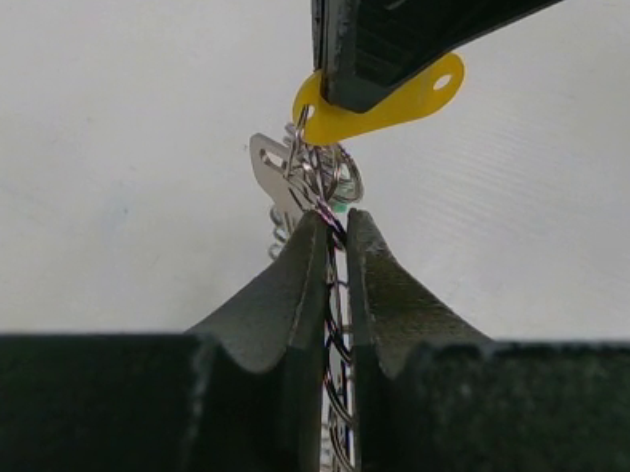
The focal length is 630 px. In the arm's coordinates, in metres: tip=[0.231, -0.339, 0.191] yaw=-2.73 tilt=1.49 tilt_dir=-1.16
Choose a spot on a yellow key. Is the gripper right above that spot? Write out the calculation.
Yellow key: at (434, 87)
Where the gripper would land: (327, 412)
Offset right in the picture ≈ 0.029 m
Offset up in the picture ≈ 0.036 m
Picture right, in the arm's axes = (cos(yaw), sin(yaw)) = (cos(-2.73), sin(-2.73)) = (-0.916, -0.400)
Picture up, in the arm's axes = (-sin(yaw), cos(yaw)) = (0.400, -0.916)
Move = offset right × picture right + offset up × picture up = 0.029 × (-0.916, -0.400) + 0.036 × (0.400, -0.916) = (-0.012, -0.045) m
Target = tip + move = (0.231, -0.339) + (-0.012, -0.045) = (0.219, -0.384) m
Length of the move = √((-0.012)² + (-0.045)²) = 0.047 m
Lined up (within 0.02 m)? 0.047 ≥ 0.02, so no
